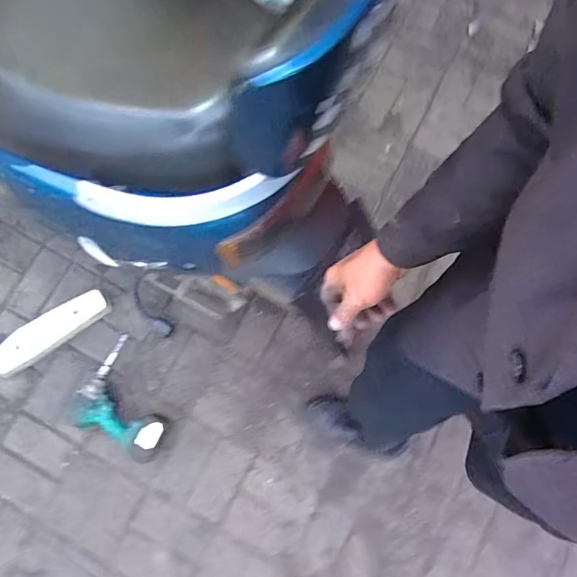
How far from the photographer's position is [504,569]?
1116mm

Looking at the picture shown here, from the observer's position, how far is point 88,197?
47.9cm

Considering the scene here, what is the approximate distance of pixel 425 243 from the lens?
0.460 meters

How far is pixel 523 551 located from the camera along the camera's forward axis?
1120 mm

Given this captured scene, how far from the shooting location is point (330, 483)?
1.148 meters

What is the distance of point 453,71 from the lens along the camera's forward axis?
1.492 m

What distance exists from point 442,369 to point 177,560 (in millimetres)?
941

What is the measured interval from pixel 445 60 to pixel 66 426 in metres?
1.652

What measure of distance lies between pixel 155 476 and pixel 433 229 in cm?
100.7

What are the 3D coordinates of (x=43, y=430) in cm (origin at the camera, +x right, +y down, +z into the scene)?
(-64.1, 37.3, 118.2)

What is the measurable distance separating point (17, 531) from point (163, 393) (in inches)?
18.90

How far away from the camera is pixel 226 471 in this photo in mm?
1151

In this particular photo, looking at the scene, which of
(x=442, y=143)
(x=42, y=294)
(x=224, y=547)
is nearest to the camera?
(x=224, y=547)

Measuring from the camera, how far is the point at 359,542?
1136 millimetres

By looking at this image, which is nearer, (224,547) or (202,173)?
(202,173)

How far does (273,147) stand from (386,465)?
1.005m

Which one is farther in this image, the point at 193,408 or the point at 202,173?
the point at 193,408

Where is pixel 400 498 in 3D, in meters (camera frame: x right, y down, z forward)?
(0.287, 0.536, 1.156)

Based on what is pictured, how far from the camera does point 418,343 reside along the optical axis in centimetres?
58.6

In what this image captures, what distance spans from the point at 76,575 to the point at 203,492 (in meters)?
0.364

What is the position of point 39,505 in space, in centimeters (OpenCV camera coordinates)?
(-62.9, 54.9, 114.2)

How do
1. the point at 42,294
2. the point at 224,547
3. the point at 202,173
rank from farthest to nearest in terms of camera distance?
the point at 42,294, the point at 224,547, the point at 202,173

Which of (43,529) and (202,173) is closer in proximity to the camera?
(202,173)
